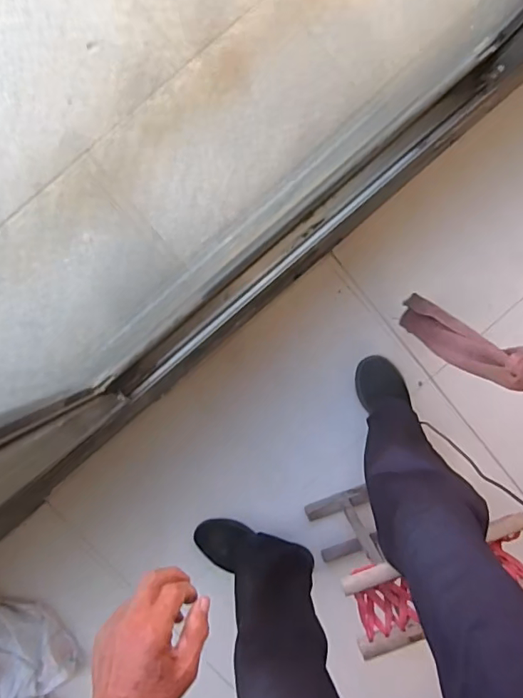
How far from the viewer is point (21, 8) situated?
1.149m

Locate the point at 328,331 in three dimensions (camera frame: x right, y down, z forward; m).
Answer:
(0.144, -0.034, 1.097)

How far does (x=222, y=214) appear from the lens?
3.923ft

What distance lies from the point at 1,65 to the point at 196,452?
0.918 meters

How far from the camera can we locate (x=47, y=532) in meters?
1.064

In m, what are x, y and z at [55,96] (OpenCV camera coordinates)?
(-0.442, -0.537, 1.156)

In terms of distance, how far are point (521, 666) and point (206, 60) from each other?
4.023 ft

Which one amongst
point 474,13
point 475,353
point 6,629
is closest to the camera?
point 475,353

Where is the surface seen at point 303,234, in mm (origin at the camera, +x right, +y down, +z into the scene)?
(64, -169, 782)

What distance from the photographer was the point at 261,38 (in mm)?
1169

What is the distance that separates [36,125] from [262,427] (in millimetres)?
813

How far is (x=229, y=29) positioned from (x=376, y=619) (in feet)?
3.989

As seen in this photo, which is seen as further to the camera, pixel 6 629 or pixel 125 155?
pixel 125 155

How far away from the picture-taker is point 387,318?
1.089 metres

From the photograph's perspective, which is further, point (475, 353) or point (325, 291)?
point (325, 291)

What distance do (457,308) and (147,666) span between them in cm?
94.7

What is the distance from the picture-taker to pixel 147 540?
107.2 cm

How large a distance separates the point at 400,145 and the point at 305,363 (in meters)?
0.479

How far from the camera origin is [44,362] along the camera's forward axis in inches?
45.72

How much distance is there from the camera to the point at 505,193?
1058 mm

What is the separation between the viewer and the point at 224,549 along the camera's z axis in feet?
3.363

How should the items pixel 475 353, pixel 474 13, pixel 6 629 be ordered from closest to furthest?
pixel 475 353, pixel 6 629, pixel 474 13

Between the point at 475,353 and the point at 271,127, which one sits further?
the point at 271,127
